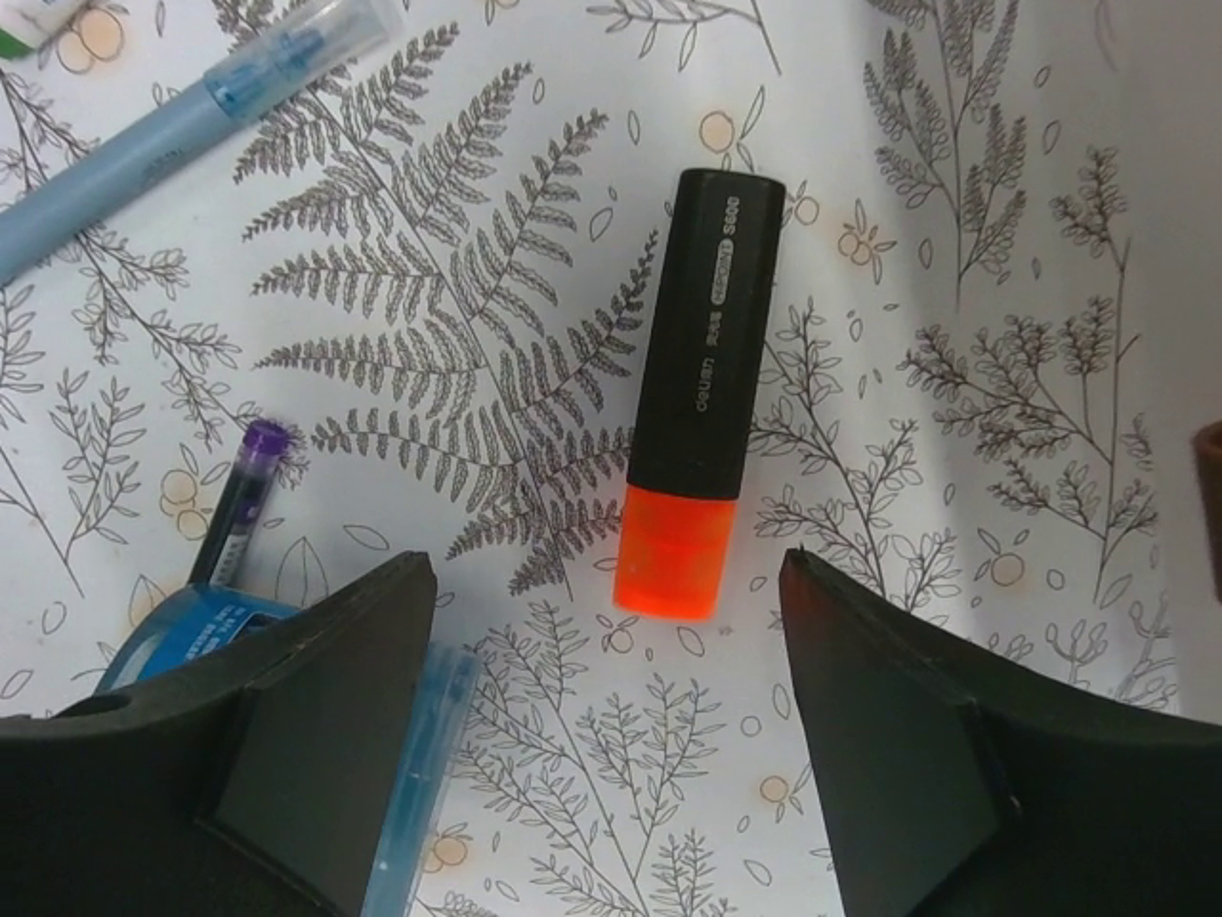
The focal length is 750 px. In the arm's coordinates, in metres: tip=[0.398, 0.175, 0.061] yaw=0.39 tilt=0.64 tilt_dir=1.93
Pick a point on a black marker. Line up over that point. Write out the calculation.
Black marker: pixel (703, 325)
Spot straight below the gripper: (603, 500)
Gap right in the image: about 0.023 m
Gap up in the image: about 0.045 m
Image right, in the arm's axes = (cos(yaw), sin(yaw)) = (cos(0.39), sin(0.39)) = (0.925, 0.380)
Image up, in the arm's axes = (-sin(yaw), cos(yaw)) = (-0.380, 0.925)
Move = gap right * image right + gap up * image up = 0.023 * (0.925, 0.380) + 0.045 * (-0.380, 0.925) = (0.004, 0.050) m
New position = tip + move = (0.398, 0.175) + (0.004, 0.050) = (0.402, 0.225) m
Distance to move = sqrt(0.004^2 + 0.050^2) = 0.050 m
Lined up already (within 0.02 m)? 0.050 >= 0.02, so no
